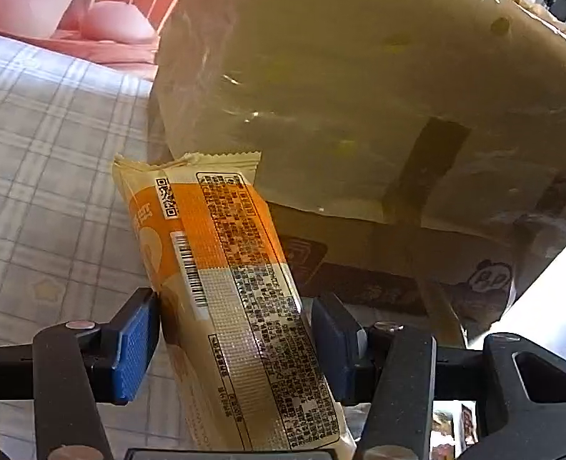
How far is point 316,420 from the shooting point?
0.13 meters

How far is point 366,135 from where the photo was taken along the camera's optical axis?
0.26 meters

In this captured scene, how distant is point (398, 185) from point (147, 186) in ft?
0.53

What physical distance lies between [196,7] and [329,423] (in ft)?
0.83

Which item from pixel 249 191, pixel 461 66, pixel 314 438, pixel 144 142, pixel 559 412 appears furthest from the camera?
pixel 144 142

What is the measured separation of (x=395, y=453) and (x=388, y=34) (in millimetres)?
193

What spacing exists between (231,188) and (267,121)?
0.300 feet

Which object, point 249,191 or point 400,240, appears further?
point 400,240

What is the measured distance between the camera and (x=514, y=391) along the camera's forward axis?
0.08 metres

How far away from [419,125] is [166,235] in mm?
158

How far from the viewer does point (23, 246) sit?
0.28m

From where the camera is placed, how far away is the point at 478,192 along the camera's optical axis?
0.30 m

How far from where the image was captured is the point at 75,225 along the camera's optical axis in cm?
30.7

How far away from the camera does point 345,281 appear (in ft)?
1.11

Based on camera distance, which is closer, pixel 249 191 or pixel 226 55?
pixel 249 191

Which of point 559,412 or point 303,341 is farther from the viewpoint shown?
point 303,341

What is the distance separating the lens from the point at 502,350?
0.300 ft

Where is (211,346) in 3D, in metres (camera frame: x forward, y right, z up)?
(0.133, -0.018, -0.030)

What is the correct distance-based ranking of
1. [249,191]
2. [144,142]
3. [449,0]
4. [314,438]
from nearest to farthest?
[314,438] < [249,191] < [449,0] < [144,142]

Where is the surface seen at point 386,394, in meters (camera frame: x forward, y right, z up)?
(0.081, 0.017, -0.026)

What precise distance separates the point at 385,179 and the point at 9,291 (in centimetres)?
20.7

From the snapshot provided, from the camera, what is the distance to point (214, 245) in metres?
0.15

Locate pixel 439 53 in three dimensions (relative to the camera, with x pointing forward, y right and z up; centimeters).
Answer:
(22.8, 7.3, 7.9)
